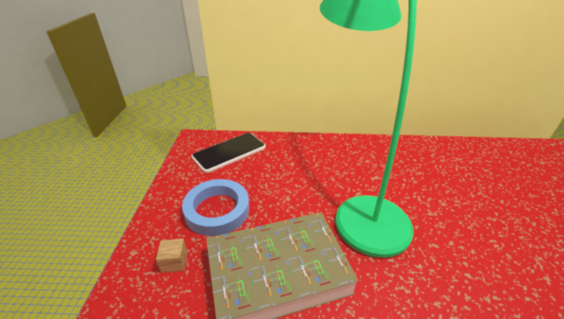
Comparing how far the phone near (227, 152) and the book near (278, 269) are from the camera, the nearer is the book.
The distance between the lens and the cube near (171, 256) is 16.2 inches.
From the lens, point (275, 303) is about 14.2 inches away.
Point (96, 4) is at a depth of 89.1 inches.
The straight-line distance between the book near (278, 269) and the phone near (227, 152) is 12.5 inches.
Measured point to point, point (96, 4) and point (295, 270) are 106.3 inches apart.
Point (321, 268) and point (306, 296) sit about 1.7 inches from each other.
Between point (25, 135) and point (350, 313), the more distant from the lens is point (25, 135).
